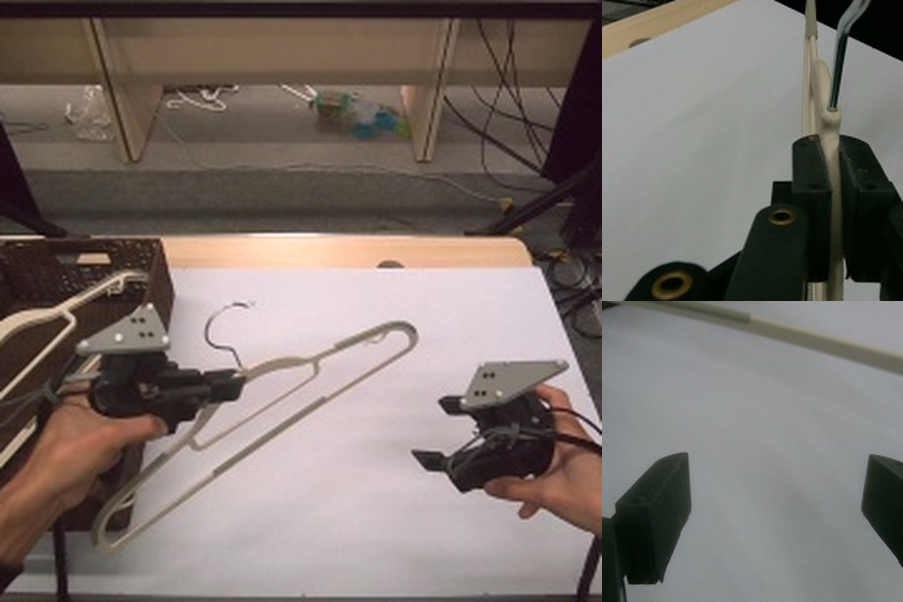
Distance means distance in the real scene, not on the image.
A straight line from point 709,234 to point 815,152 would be 0.23 meters long.
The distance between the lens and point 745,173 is 0.35 meters.
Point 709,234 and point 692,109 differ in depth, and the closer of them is point 709,234.
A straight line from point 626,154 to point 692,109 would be 0.09 meters long.
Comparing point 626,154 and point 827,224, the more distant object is point 626,154.
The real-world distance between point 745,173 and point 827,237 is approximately 0.27 meters.
